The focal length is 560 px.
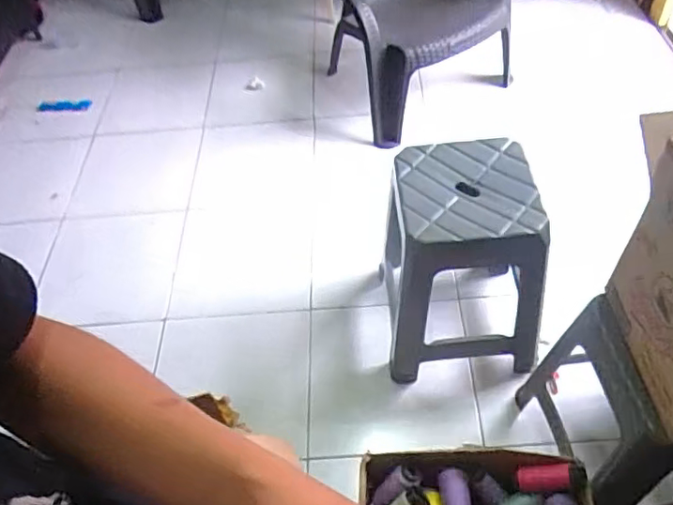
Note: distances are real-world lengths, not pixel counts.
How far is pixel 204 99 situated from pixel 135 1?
58.9 centimetres

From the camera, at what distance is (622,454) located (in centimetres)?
86.2

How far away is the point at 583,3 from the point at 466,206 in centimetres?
148.6

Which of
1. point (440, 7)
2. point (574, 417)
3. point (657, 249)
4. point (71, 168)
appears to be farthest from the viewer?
point (71, 168)

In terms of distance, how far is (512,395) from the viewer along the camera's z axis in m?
1.273

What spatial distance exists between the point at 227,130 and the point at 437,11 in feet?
2.723

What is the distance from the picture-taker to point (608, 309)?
0.904 m

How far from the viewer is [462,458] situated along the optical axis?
3.105ft

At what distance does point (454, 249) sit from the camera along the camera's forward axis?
3.370ft

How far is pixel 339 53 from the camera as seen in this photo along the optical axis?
6.563 feet

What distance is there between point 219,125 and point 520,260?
137.9cm

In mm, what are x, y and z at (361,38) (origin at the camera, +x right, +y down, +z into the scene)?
(82, -685, 1808)

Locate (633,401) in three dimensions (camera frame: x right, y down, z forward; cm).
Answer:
(45.1, 22.6, 83.3)

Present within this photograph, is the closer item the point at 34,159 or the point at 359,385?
the point at 359,385

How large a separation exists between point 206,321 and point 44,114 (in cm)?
104.2

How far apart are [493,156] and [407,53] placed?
0.614 metres

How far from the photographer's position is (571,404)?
129.1cm

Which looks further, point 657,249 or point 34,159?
point 34,159

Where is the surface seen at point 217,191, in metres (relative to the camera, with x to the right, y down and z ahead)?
(-0.416, -0.215, 1.991)

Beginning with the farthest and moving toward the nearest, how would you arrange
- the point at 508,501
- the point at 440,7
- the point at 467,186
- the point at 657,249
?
the point at 440,7
the point at 467,186
the point at 508,501
the point at 657,249

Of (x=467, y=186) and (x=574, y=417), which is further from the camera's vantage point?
(x=574, y=417)

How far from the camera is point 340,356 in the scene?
1.455m

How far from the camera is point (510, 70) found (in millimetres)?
1993
